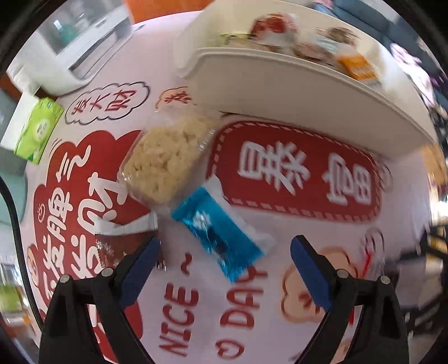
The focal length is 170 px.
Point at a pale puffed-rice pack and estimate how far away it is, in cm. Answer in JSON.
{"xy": [156, 167], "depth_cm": 13.5}
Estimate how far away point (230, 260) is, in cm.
12.4
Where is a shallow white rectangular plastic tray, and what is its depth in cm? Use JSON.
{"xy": [262, 84], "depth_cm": 11.9}
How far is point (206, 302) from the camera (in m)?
0.132
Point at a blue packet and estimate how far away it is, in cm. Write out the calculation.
Location: (206, 212)
Edge pixels: (191, 193), (254, 262)
Size in pixels = sqrt((254 - 191)^2 + (262 - 193)^2) = 93 px
True size: about 7.5 cm
Depth = focal length * true size / size in pixels = 170 * 7.5 / 93 = 13.7 cm
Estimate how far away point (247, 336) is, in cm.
12.0
